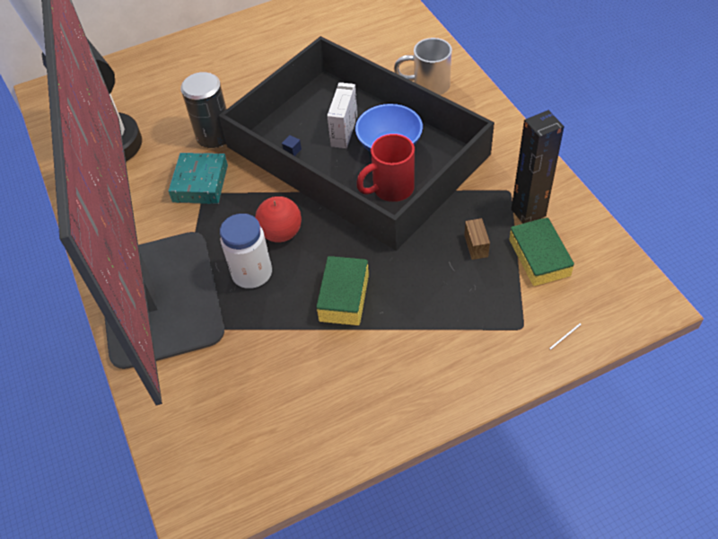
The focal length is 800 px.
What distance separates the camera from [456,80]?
4.857 ft

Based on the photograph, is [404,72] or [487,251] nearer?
[487,251]

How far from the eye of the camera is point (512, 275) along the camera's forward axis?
121.3cm

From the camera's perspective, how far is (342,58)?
145.2 cm

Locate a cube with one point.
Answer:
[292,145]

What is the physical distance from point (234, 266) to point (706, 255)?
147.5 cm

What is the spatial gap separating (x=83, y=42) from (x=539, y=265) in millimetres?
718

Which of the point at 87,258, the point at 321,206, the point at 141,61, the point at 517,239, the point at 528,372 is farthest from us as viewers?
the point at 141,61

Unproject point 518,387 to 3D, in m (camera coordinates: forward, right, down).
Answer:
(1.102, 0.219, 0.162)

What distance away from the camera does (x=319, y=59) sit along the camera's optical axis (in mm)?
1485

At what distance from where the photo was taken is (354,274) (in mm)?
1183

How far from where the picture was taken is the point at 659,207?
2.252 meters

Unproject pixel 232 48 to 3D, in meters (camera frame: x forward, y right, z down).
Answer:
(1.574, -0.248, -0.435)

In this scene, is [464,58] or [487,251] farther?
[464,58]

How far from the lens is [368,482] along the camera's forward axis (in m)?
1.046

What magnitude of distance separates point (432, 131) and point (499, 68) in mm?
1349

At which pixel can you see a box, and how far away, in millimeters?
(537, 166), 1162 millimeters

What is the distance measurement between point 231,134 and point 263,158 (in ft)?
0.247

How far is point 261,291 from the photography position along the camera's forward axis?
122.3cm

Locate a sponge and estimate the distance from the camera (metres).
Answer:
[541,251], 1.197 metres
